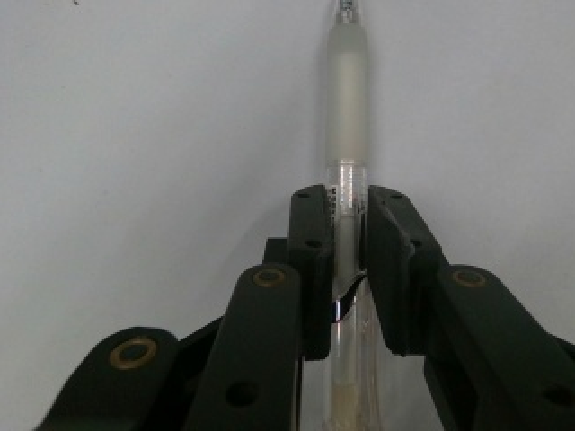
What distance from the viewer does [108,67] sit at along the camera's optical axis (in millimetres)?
128

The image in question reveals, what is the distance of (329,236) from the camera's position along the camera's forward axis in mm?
80

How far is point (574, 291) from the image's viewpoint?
9.9 centimetres

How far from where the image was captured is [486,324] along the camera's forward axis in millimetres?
58

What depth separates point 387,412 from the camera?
0.326 feet

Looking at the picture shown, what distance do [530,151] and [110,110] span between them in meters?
0.127

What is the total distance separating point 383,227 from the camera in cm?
8.3

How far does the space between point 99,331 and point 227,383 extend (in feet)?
0.283

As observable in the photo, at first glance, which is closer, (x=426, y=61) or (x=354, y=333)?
(x=354, y=333)

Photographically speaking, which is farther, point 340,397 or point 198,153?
point 198,153

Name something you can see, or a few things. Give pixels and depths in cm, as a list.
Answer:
- frosted white grip sleeve (347, 108): 9.6 cm

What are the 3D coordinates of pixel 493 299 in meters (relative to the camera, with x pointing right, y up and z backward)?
(0.035, -0.014, -0.063)

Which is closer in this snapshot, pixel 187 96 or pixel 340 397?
pixel 340 397

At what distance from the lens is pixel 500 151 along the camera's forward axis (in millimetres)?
106

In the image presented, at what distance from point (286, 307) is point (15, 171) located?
0.365ft

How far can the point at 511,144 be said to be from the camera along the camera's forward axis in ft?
0.346

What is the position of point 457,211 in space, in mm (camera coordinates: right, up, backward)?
(48, 1, -106)

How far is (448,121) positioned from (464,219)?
29mm
